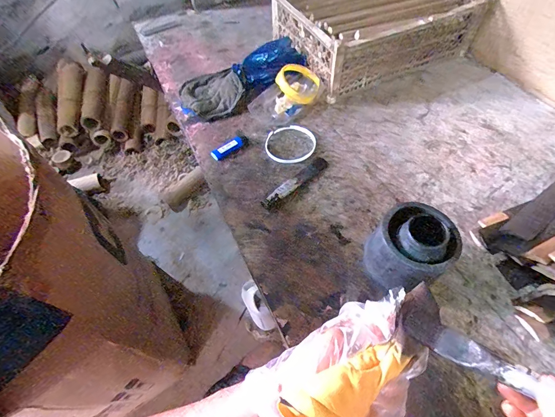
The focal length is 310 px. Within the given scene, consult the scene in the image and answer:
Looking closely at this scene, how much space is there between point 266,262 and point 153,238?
812 mm

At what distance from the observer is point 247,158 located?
0.631m

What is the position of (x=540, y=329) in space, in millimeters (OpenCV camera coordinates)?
(361, 166, 430)

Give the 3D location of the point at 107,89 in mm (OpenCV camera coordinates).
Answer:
(-726, -509, 1342)

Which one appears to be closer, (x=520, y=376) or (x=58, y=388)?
(x=520, y=376)

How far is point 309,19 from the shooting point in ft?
2.322

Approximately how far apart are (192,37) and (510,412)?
40.60 inches

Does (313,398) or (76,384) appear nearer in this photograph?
(313,398)

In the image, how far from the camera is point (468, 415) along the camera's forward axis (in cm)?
38.5

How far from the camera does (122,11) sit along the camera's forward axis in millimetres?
1783

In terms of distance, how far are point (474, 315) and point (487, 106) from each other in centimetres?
48.2

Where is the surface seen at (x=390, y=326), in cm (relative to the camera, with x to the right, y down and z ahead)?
(10.6, 11.1, 29.5)

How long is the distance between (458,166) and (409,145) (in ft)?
0.329

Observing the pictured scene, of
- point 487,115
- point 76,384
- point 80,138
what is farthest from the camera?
point 80,138

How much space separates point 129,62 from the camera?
55.46 inches

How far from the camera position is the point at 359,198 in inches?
22.46

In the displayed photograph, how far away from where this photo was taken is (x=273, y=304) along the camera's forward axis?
0.471 meters

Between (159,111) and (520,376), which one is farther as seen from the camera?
(159,111)

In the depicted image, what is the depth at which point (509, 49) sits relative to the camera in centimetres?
73.2

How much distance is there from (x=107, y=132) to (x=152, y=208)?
38.9cm

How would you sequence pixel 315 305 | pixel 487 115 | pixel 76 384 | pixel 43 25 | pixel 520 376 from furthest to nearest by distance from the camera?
pixel 43 25
pixel 487 115
pixel 76 384
pixel 315 305
pixel 520 376

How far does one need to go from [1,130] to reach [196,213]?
75.5cm

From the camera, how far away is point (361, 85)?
738 mm
